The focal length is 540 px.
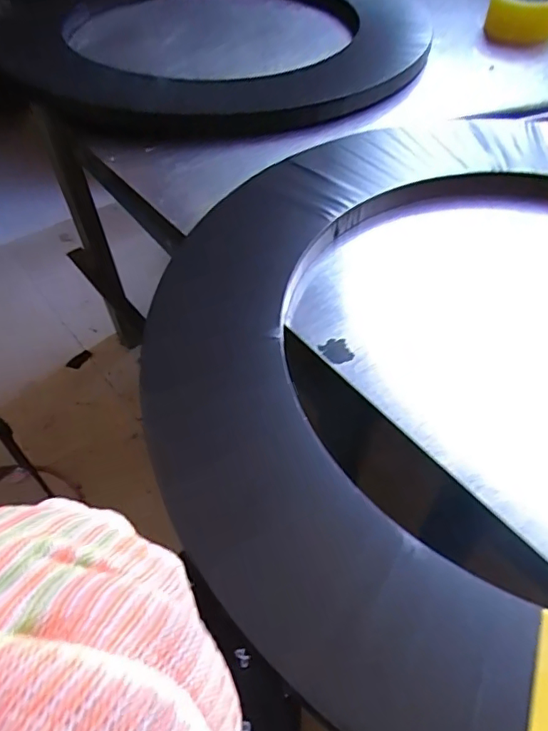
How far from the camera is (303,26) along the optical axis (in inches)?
30.92

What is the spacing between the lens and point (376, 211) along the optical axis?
0.493 metres

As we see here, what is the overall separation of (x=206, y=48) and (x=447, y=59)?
31.7cm

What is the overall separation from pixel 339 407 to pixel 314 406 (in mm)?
28

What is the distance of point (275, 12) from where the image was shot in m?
0.824

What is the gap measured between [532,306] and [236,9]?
2.027 feet

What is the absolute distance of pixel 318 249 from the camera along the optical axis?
45.4 cm

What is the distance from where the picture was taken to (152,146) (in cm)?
56.1

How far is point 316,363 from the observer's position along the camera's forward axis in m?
0.586

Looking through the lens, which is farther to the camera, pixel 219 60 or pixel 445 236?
pixel 219 60

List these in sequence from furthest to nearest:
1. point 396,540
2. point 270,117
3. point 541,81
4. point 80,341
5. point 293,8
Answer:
point 80,341, point 293,8, point 541,81, point 270,117, point 396,540

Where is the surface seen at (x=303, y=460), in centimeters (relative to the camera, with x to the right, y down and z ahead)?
(1.7, 5.6, 30.9)

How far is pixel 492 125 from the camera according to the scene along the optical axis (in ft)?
1.886

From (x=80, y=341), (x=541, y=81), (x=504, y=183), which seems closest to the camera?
(x=504, y=183)

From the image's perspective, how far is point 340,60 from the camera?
685 millimetres

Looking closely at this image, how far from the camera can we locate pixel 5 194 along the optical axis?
1.466m

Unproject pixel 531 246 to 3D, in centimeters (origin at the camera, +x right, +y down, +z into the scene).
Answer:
(24.3, -11.1, 52.1)

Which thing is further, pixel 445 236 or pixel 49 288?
pixel 49 288

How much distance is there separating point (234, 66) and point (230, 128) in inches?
9.14

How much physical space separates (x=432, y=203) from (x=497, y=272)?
96 millimetres

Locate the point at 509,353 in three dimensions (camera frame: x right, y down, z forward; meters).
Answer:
(0.238, -0.010, 0.550)

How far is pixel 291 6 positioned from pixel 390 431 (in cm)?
65.5
